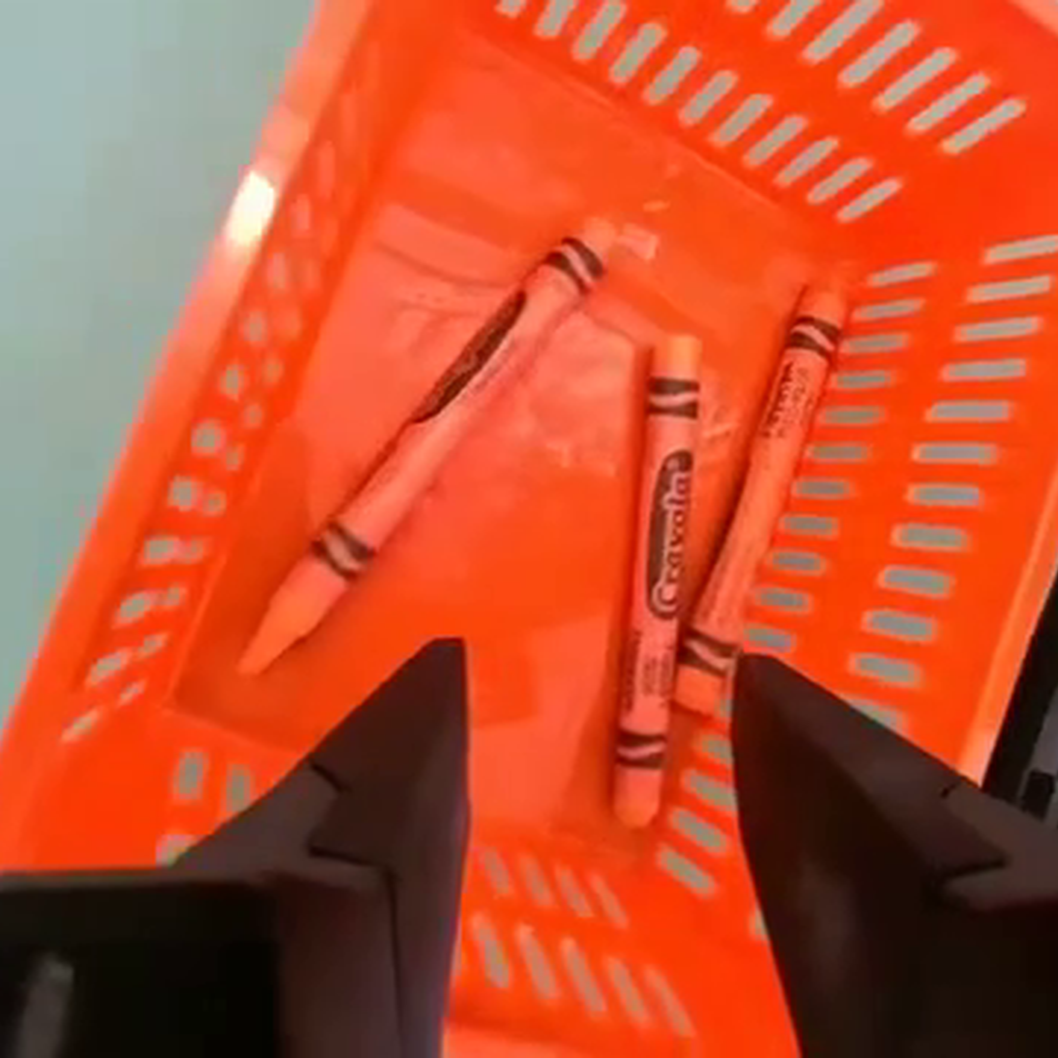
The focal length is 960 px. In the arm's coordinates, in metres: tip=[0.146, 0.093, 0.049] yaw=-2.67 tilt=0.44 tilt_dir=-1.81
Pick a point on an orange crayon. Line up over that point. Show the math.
Orange crayon: at (824, 304)
Going straight down, the gripper lands at: (493, 632)
Error right in the image ≈ 0.060 m
Error up in the image ≈ 0.059 m
Image right, in the arm's axes = (cos(yaw), sin(yaw)) = (cos(-2.67), sin(-2.67)) = (-0.891, -0.454)
Image up, in the arm's axes = (-sin(yaw), cos(yaw)) = (0.454, -0.891)
Move = error right × image right + error up × image up = 0.060 × (-0.891, -0.454) + 0.059 × (0.454, -0.891) = (-0.027, -0.080) m
Target = tip + move = (0.146, 0.093) + (-0.027, -0.080) = (0.119, 0.013) m
Length of the move = √((-0.027)² + (-0.080)²) = 0.084 m
Lined up before the move (within 0.02 m)? 0.084 ≥ 0.02, so no
